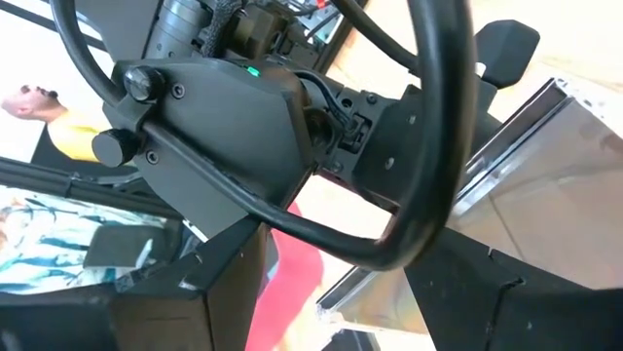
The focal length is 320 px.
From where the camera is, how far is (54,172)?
0.502 m

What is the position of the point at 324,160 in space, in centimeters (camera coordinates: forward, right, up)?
(14.3, 0.7, 0.5)

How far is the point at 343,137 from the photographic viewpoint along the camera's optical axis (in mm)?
140

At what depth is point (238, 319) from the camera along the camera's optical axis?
0.076 meters

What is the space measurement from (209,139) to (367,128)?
65 mm

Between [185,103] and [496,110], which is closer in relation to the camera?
[185,103]

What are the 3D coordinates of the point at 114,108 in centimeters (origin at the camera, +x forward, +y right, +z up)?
(10.1, -6.3, 2.1)

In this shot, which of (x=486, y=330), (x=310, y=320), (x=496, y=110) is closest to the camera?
(x=486, y=330)

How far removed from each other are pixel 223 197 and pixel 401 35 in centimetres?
30.1

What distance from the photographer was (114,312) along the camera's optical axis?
0.035 metres

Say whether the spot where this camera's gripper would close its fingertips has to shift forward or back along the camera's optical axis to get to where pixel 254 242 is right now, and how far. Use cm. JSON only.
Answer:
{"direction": "back", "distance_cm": 2.2}

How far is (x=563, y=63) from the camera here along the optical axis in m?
0.196

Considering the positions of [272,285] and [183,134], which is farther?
[272,285]

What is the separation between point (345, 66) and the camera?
1.335 feet

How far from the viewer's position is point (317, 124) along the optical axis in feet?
0.465

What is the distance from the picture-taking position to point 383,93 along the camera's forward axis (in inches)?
13.09

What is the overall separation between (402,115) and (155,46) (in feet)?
0.368

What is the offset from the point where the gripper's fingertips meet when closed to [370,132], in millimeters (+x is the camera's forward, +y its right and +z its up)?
(24, 15, 35)

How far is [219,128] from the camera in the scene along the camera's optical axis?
10.2cm

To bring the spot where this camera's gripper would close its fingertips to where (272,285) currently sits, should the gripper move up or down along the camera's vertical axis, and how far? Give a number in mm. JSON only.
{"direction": "down", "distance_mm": 111}

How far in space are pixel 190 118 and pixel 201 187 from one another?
0.023m

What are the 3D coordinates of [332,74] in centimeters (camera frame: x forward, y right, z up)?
(42.6, 3.0, 13.2)

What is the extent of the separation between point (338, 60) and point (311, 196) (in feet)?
0.607

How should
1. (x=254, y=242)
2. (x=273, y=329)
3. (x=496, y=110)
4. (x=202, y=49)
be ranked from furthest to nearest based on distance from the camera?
(x=273, y=329), (x=496, y=110), (x=202, y=49), (x=254, y=242)

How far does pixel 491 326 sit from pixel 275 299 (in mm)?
349

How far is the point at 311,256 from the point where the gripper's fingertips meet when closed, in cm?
26.4
